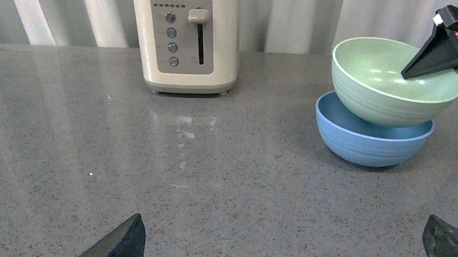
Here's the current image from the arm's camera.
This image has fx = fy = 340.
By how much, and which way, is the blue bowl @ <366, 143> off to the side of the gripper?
right: 11.1 cm
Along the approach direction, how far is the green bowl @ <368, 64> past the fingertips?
35.1 cm
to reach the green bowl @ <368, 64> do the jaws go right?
yep
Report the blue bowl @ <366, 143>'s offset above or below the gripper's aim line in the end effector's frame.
down: 9.1 cm
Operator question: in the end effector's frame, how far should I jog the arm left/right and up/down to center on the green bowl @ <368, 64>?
right: 14.4 cm / down: 4.1 cm
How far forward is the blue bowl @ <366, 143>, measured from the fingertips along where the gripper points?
22.6 cm
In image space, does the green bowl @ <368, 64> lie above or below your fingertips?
above
